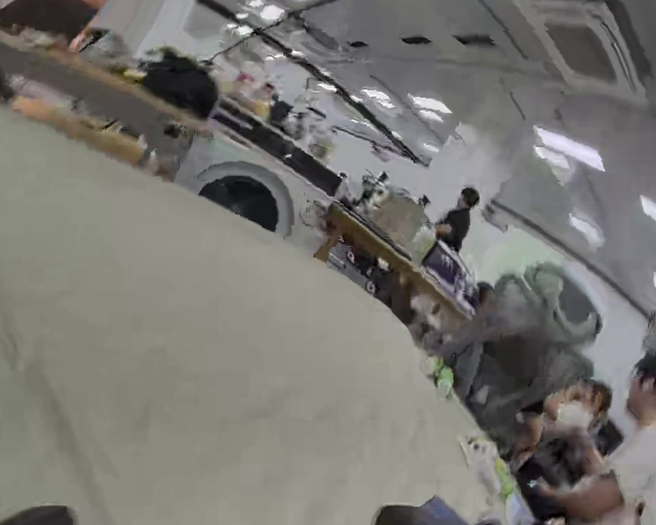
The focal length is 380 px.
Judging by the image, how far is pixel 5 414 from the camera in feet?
0.54

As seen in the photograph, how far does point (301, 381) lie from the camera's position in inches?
19.48

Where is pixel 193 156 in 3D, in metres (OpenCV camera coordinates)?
(-0.449, -0.386, 1.278)

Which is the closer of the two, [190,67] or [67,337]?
[67,337]

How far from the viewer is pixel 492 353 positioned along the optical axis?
1.39 metres

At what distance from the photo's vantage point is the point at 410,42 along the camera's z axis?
8140 mm

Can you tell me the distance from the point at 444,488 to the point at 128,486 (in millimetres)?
518

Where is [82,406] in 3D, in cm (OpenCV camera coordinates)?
(-17.0, 9.9, 21.7)

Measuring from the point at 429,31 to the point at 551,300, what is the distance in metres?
8.43

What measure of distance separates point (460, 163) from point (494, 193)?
3.270ft

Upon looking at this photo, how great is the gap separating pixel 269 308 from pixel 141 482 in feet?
1.46

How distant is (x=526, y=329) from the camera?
1.29m

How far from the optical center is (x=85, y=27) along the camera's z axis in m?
1.08

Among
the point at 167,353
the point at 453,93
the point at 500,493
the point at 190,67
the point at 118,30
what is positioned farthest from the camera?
the point at 453,93

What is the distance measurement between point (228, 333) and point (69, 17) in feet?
4.34

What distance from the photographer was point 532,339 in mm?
1273

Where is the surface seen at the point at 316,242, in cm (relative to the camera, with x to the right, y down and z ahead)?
(-4.6, -8.5, 166.3)

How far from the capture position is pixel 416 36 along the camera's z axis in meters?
7.97

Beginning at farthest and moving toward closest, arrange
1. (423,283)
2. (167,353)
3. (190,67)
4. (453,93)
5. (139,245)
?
(453,93)
(423,283)
(190,67)
(139,245)
(167,353)

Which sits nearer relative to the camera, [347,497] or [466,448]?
[347,497]

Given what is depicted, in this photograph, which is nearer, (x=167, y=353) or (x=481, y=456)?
(x=167, y=353)

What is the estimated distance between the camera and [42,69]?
0.84 meters

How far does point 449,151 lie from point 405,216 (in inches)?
231.91
